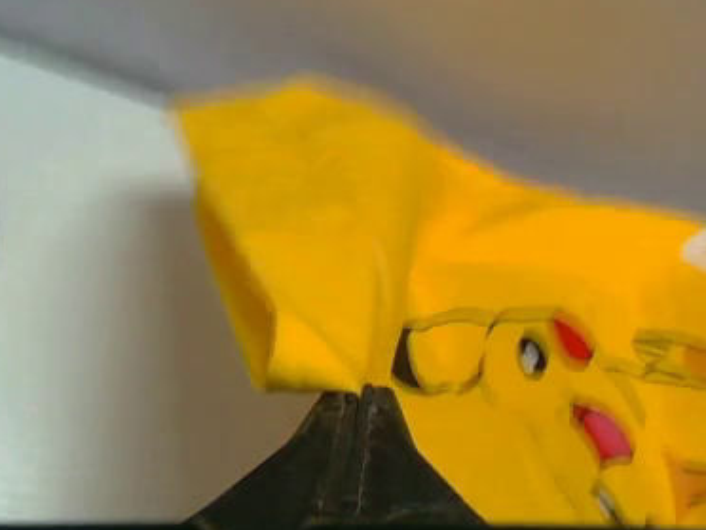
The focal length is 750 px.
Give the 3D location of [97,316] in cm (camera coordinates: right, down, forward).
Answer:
(-16.8, 3.5, 49.7)

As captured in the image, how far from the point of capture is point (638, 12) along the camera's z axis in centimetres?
49.2

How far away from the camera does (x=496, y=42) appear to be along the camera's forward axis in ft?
1.715

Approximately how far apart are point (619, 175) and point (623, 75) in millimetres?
121

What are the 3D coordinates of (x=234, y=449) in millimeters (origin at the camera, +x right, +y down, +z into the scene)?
(-79, 123, 494)

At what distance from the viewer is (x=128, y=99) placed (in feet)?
1.913

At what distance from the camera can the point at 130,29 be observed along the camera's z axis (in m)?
0.537

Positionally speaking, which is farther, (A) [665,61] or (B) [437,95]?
(B) [437,95]

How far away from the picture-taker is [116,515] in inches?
17.55

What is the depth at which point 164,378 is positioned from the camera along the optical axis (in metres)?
0.496

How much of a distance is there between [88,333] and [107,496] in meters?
0.106

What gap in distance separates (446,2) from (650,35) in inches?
5.55

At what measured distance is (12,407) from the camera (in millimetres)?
450

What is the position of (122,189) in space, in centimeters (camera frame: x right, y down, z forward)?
(-16.5, -5.3, 54.7)

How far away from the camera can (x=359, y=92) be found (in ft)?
1.875

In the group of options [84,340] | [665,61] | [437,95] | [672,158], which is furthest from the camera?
[672,158]

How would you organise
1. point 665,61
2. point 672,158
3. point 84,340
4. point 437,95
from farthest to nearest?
point 672,158
point 437,95
point 665,61
point 84,340

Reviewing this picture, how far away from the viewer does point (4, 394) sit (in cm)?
45.2

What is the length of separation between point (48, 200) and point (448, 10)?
29.8 cm

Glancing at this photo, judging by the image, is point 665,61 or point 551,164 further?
point 551,164

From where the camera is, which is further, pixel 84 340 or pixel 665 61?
pixel 665 61

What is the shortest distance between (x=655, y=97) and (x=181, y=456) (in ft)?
1.401

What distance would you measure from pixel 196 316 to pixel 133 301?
43 mm
